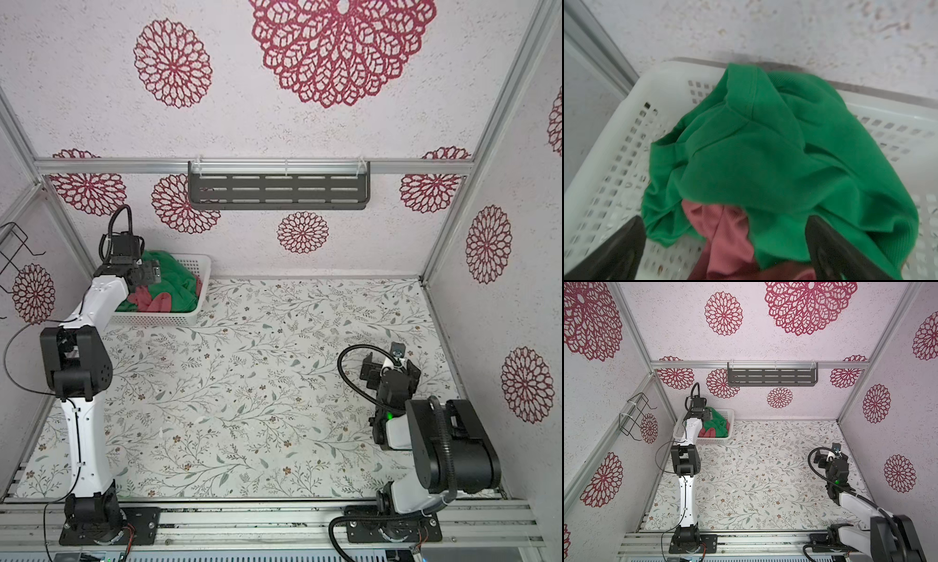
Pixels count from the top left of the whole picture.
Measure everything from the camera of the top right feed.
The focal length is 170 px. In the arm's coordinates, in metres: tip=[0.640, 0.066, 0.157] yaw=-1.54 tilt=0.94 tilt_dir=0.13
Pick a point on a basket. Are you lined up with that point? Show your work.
Basket: pixel (607, 161)
Spot straight below the gripper: (737, 224)
Offset right in the picture ≈ -0.123 m
Offset up in the picture ≈ 0.053 m
Picture right, in the arm's axes = (cos(yaw), sin(yaw)) = (cos(-1.54), sin(-1.54)) = (0.031, -1.000)
Picture up, in the arm's axes = (-sin(yaw), cos(yaw)) = (1.000, 0.031)
Move = offset right × picture right + offset up × picture up = -0.123 × (0.031, -1.000) + 0.053 × (1.000, 0.031) = (0.049, 0.125) m
New position = tip + move = (0.640, 0.066) + (0.049, 0.125) = (0.689, 0.191) m
Distance to move = √(0.049² + 0.125²) = 0.134 m
Lined up (within 0.02 m)? 0.134 ≥ 0.02, so no
